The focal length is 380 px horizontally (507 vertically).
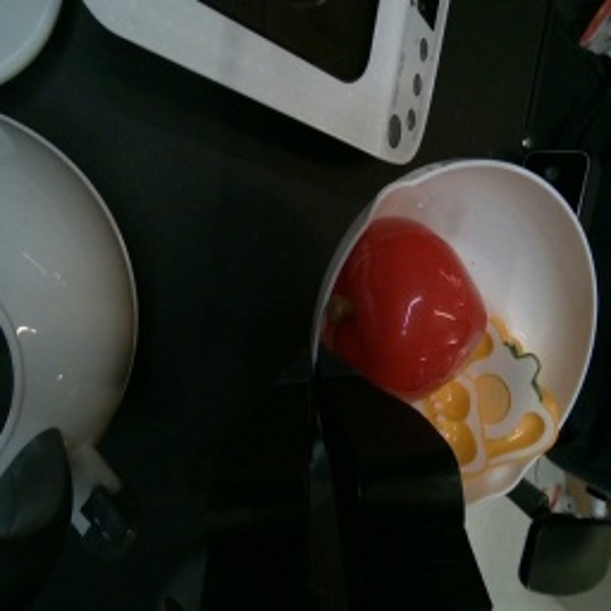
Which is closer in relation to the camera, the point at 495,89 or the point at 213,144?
the point at 213,144

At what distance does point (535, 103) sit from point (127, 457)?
12.98 inches

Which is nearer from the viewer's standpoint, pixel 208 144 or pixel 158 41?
pixel 158 41

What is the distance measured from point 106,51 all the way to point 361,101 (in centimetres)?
11.8

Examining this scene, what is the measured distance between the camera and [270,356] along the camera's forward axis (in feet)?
0.70

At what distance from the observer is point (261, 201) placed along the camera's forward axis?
7.74 inches

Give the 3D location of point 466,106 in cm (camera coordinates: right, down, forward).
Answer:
(10.9, -10.3, 25.3)

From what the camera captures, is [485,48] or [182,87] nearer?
[182,87]

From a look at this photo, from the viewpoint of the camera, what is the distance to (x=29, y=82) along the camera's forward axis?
0.15 meters

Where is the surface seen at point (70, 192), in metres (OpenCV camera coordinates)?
(-0.094, -0.035, 0.147)

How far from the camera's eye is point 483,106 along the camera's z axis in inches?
10.24

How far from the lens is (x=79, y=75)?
0.504ft

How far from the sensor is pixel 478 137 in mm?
263

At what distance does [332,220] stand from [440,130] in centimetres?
9.3

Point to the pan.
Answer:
(490, 287)

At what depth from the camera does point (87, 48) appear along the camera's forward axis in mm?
153

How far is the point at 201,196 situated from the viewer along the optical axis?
18.3 cm
